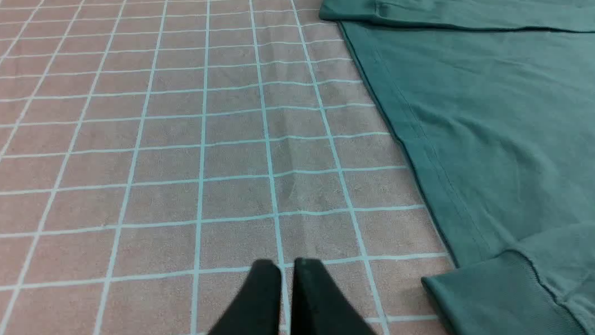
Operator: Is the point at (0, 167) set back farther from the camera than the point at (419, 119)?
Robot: no
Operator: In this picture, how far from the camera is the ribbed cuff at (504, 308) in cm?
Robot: 26.6 cm
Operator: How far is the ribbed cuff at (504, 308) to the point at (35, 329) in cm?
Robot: 23.8 cm
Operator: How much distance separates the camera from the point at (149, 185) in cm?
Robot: 33.1 cm
